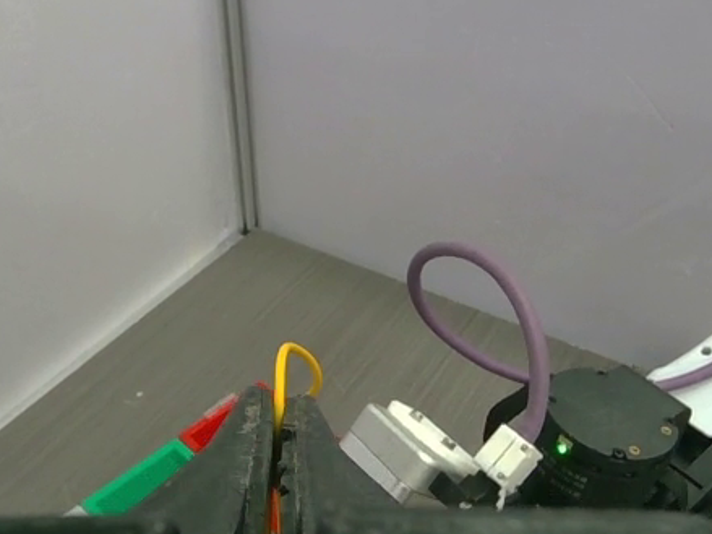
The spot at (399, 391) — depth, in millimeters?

The spot at (399, 391) is at a depth of 901 mm.

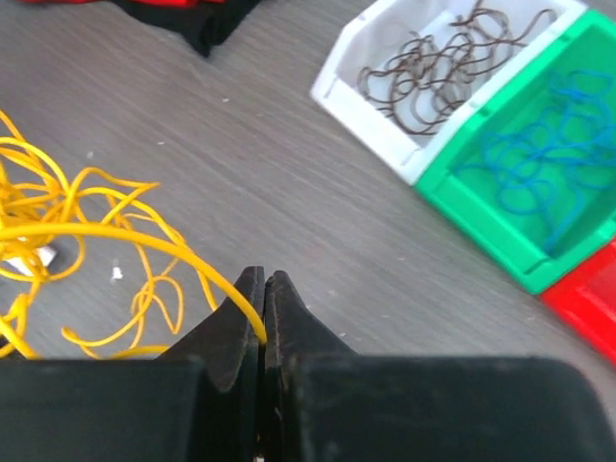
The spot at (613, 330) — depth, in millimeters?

The spot at (613, 330) is at a depth of 342 mm.

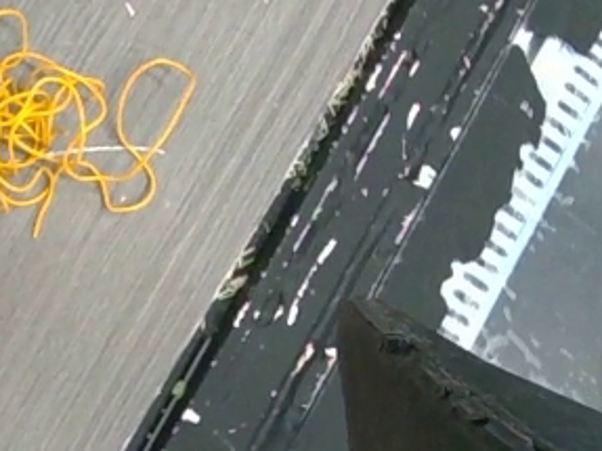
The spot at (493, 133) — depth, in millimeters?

The spot at (493, 133) is at a depth of 522 mm.

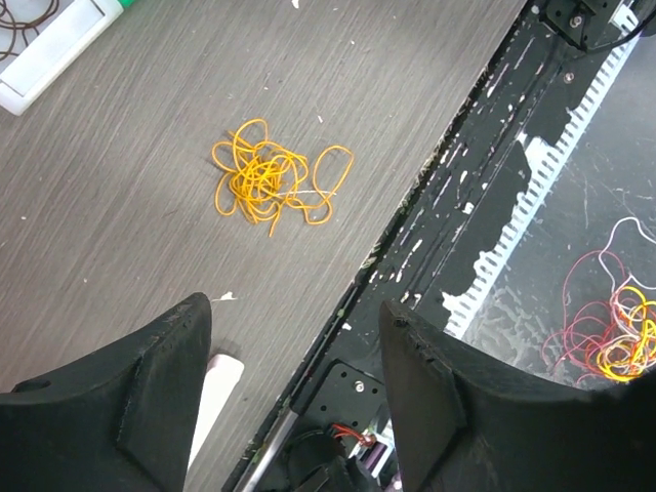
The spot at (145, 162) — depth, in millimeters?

The spot at (145, 162) is at a depth of 384 mm.

